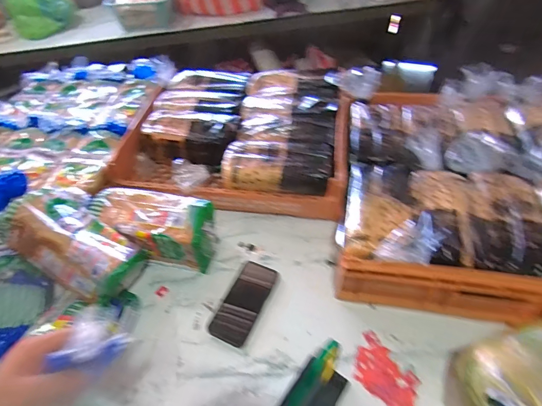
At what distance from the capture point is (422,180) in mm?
732

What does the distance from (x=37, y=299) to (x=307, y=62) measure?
6.228ft

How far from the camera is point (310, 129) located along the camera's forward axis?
88.0cm

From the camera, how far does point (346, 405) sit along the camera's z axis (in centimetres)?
57.1

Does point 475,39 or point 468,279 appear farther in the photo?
point 475,39

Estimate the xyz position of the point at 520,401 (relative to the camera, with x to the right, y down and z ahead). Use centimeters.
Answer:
(26.2, 21.1, 40.7)

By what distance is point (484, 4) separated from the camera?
165.4 cm

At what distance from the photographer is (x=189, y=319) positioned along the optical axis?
671 mm

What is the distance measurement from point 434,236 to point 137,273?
1.864 ft

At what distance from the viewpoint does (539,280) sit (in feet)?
1.936

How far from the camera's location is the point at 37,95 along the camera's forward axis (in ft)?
3.564

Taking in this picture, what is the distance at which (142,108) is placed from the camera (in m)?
0.970

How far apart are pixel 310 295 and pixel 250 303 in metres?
0.116

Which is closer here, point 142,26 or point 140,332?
point 140,332

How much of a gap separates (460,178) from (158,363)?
2.193 feet

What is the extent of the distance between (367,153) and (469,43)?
132.3 centimetres

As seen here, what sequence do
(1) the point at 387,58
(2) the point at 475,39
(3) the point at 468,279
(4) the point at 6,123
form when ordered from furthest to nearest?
1. (1) the point at 387,58
2. (2) the point at 475,39
3. (4) the point at 6,123
4. (3) the point at 468,279

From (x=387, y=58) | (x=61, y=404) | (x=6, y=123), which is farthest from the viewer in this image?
(x=387, y=58)

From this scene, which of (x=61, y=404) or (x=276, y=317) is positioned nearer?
(x=61, y=404)

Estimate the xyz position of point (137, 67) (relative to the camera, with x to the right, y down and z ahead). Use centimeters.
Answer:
(-42.3, -42.8, 108.6)

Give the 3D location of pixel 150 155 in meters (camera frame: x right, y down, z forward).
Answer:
(-0.336, -0.133, 0.962)

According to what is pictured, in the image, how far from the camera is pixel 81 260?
620mm

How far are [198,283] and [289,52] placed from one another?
173.3 centimetres
